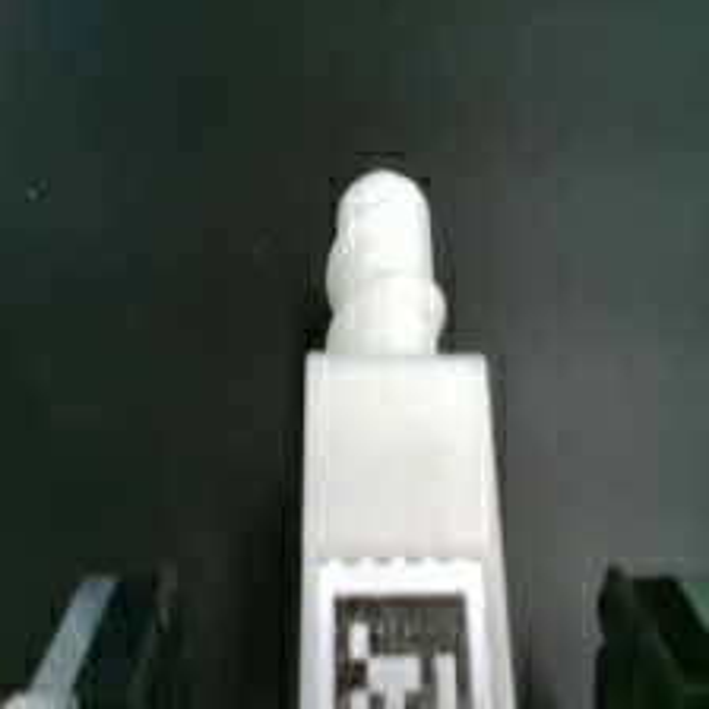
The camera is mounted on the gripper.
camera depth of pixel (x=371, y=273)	8.7 centimeters
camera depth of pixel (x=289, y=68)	13.9 centimeters
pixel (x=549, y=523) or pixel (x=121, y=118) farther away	pixel (x=121, y=118)
